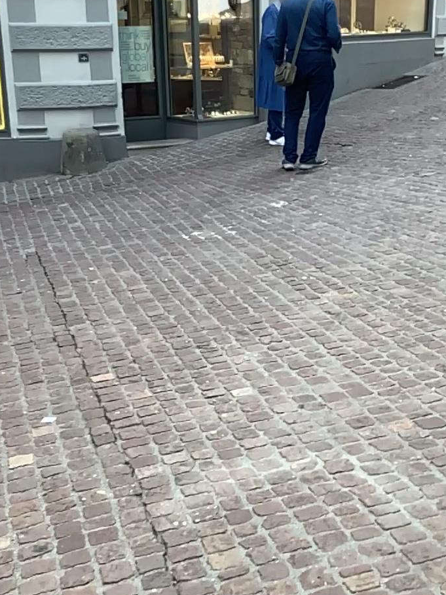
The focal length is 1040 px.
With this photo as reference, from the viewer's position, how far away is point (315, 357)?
4.55 meters

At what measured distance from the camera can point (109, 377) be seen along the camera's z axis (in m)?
4.64

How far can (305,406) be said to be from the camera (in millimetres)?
4009

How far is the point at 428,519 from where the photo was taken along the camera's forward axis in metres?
3.00

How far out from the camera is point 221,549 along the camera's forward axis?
300cm

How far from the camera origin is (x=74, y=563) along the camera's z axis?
3037mm

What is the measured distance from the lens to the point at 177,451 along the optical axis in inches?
148
